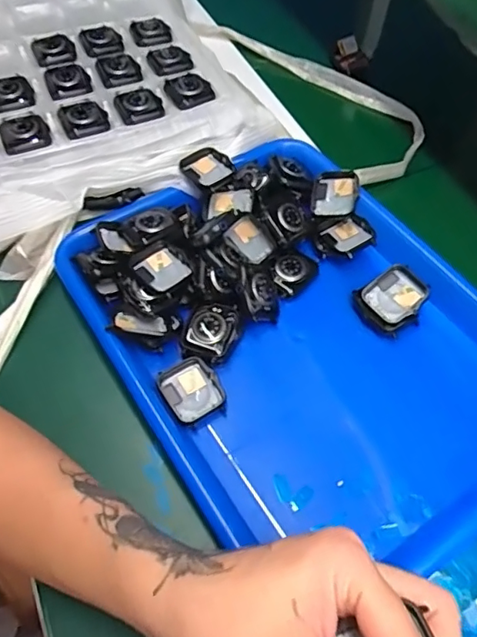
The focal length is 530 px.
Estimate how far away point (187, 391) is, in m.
0.360
